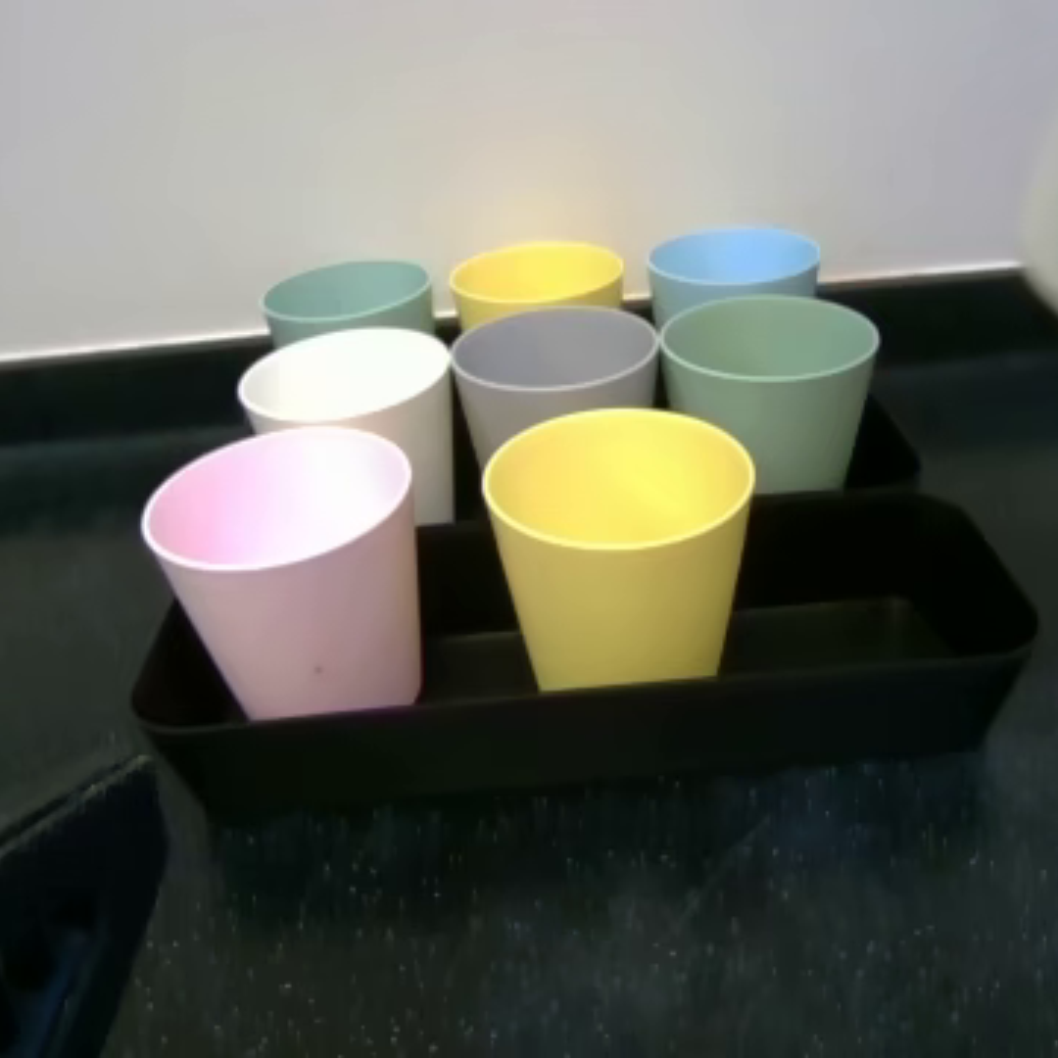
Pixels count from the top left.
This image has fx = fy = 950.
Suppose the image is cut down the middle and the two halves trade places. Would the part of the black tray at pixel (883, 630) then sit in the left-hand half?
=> Yes
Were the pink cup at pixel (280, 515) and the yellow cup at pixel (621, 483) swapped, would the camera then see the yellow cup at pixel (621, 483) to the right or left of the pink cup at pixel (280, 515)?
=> Left
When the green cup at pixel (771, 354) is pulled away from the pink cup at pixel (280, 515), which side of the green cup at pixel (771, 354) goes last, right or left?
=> Left
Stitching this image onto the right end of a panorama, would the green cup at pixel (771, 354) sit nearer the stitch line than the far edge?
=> No
